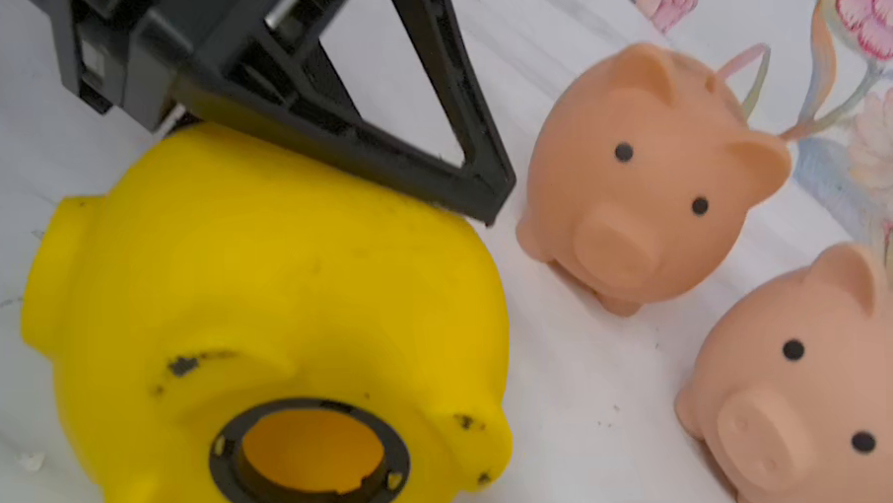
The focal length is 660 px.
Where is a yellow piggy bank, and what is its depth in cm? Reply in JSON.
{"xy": [266, 316], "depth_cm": 12.6}
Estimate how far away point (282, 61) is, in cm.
12.5
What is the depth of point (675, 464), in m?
0.296
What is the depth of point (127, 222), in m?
0.135
